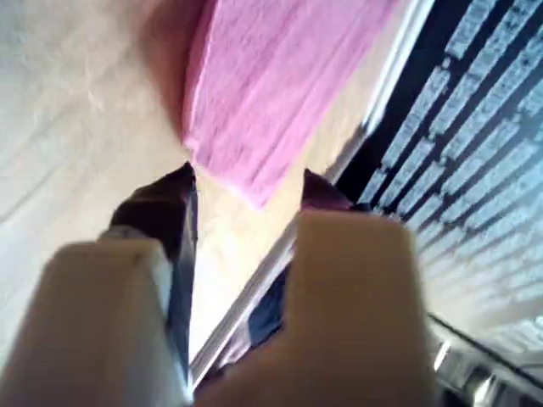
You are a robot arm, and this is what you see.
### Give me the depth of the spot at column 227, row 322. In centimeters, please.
Around 64 centimeters.

